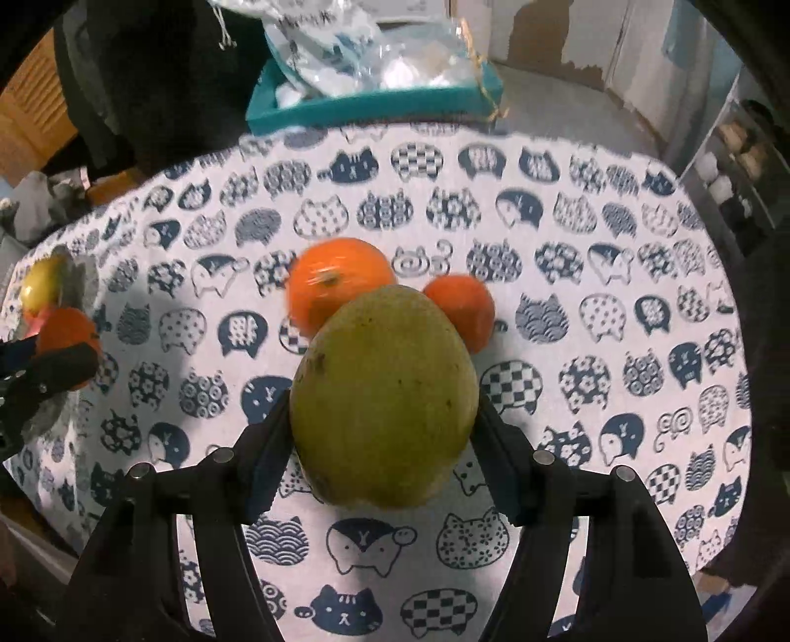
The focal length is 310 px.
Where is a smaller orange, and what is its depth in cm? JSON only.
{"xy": [462, 297], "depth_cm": 15.1}
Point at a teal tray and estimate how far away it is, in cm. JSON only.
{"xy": [426, 103], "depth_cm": 31.5}
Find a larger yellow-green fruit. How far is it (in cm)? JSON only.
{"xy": [385, 384], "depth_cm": 8.1}
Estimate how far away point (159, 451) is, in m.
0.157
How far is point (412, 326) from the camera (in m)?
0.089
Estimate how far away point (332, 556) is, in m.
0.131
